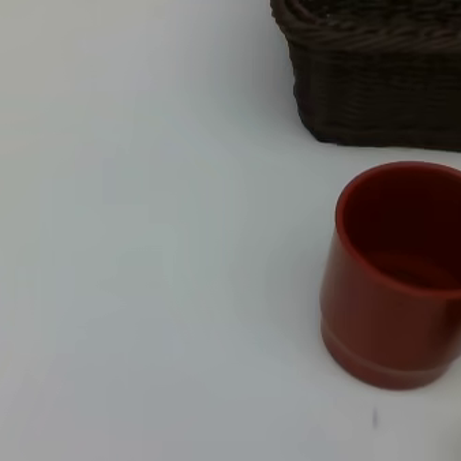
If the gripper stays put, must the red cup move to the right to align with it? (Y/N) N
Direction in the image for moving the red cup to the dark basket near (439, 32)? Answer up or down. up
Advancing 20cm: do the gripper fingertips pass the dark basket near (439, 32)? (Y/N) N
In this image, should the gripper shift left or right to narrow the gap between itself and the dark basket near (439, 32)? right
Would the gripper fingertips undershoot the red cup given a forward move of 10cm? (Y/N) Y
